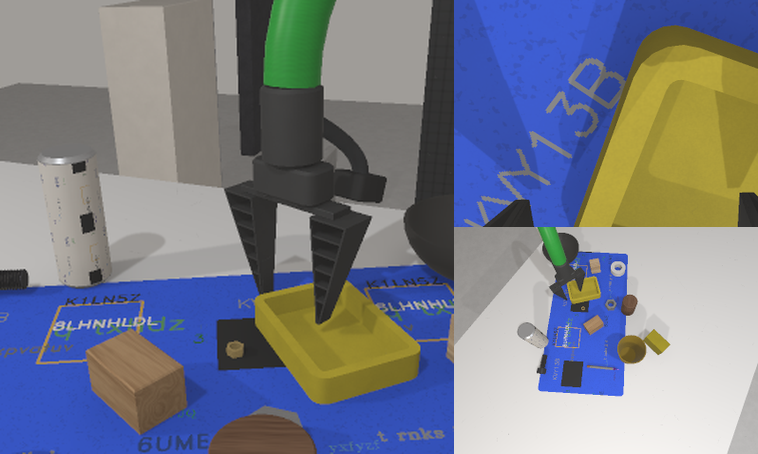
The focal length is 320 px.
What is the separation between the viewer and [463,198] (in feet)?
0.401

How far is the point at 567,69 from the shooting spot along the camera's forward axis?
9.7 centimetres

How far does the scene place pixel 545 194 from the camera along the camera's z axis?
11.8cm

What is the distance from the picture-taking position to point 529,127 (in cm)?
10.8

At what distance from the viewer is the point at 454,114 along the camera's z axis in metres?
0.108

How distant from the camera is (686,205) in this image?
0.110m
